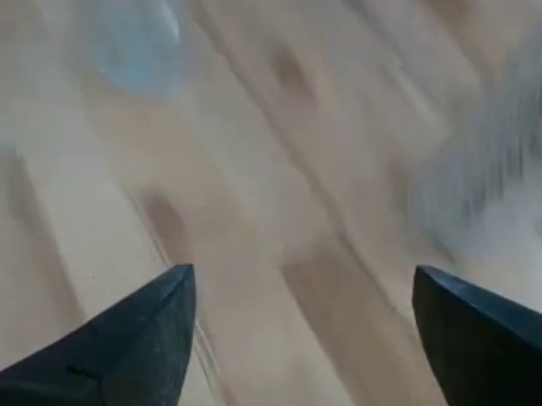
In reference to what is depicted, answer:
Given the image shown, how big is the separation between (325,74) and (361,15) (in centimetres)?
5.2

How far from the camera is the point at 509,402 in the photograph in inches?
2.85

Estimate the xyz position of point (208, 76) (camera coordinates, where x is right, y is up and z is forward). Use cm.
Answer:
(-3.5, 7.0, 24.9)

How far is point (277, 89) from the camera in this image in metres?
0.251

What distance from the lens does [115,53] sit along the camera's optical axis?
0.813 ft

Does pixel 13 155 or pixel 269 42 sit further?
pixel 269 42

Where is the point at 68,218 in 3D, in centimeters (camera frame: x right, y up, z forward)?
(-9.5, -0.7, 20.9)

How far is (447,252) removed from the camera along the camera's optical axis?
22.5 cm

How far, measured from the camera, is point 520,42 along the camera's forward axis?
0.286 m

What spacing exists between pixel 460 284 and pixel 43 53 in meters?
0.242

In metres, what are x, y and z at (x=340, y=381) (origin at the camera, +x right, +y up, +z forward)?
(0.030, -0.078, 0.196)

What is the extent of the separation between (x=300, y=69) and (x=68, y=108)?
0.417 feet

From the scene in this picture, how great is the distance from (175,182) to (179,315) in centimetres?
14.0

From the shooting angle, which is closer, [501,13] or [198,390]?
[198,390]

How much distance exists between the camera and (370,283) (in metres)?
0.215

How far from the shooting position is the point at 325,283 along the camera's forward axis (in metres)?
0.212

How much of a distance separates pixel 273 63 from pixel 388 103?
69 millimetres

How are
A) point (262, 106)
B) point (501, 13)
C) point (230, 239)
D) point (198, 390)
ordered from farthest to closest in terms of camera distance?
1. point (501, 13)
2. point (262, 106)
3. point (230, 239)
4. point (198, 390)

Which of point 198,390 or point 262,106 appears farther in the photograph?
point 262,106

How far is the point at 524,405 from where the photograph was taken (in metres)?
0.069

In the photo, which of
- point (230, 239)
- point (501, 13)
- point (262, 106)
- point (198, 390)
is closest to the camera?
point (198, 390)

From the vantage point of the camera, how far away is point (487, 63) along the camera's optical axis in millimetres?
276

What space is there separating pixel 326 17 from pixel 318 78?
0.153ft
